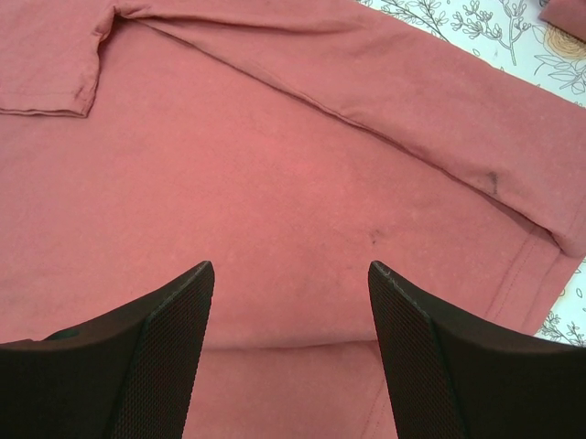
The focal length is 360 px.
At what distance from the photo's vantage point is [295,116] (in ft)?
0.890

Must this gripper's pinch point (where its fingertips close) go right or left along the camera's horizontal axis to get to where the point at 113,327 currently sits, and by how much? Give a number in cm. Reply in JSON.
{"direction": "left", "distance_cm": 3.9}

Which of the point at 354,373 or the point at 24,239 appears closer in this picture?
the point at 354,373

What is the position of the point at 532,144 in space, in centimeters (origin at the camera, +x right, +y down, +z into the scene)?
(16.5, -5.5, 24.6)

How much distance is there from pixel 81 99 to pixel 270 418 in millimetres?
287

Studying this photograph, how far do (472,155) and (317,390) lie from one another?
186 millimetres

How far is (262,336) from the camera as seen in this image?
246 mm

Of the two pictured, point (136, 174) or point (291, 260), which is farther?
point (136, 174)

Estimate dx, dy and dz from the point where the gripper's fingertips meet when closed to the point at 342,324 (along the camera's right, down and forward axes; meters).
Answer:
(0.035, 0.049, 0.092)

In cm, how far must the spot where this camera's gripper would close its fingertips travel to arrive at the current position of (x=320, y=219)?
11.1

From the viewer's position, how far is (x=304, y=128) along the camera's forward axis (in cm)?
26.9

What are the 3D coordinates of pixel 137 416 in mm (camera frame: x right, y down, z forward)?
(-34, 43, 79)

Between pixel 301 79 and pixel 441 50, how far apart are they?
0.104 m

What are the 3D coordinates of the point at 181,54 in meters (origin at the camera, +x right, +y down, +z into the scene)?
(-0.092, -0.139, 0.293)

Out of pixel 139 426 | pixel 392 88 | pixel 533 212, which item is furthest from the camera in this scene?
pixel 392 88

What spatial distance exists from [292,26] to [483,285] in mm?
236

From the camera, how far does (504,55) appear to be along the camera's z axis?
0.262m

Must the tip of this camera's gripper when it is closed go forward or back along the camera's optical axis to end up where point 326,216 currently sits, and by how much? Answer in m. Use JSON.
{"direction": "forward", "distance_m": 0.106}

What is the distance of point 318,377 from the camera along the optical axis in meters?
0.238

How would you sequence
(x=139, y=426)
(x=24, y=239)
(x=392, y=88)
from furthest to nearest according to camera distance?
(x=24, y=239) → (x=392, y=88) → (x=139, y=426)

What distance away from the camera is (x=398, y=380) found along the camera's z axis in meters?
0.107

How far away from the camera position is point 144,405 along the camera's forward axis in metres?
0.082

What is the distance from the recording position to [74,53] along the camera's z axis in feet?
1.001

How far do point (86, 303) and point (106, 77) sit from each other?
18.5cm

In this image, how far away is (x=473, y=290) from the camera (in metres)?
0.235

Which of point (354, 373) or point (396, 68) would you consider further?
point (396, 68)

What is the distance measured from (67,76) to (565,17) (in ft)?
1.267
